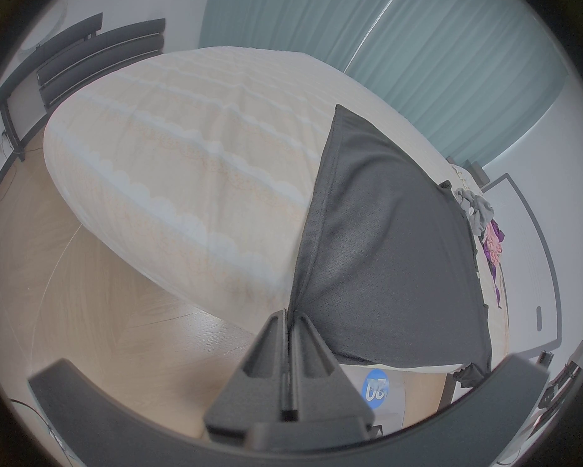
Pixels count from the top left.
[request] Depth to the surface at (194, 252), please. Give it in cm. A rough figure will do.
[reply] 10
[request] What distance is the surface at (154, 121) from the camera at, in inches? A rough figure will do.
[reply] 5
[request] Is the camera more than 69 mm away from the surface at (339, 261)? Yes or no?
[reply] Yes
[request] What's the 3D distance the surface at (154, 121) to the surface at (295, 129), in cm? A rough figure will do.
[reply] 18
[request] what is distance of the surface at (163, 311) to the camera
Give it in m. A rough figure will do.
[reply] 0.37
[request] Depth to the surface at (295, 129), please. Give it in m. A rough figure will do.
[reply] 0.20
